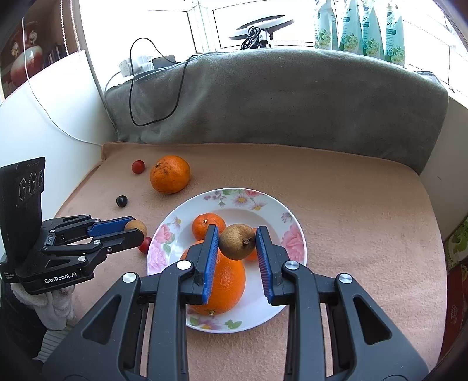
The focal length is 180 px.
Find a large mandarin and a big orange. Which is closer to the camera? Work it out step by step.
Large mandarin: at (170, 174), depth ≈ 27.6 cm
Big orange: at (225, 281), depth ≈ 12.8 cm
Depths: 12.8 < 27.6
Answer: big orange
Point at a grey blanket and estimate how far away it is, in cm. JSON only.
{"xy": [278, 97], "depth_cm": 25.5}
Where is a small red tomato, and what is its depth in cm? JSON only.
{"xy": [138, 166], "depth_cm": 36.7}
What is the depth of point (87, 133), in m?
0.399
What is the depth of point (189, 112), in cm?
32.1
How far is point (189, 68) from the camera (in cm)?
27.5
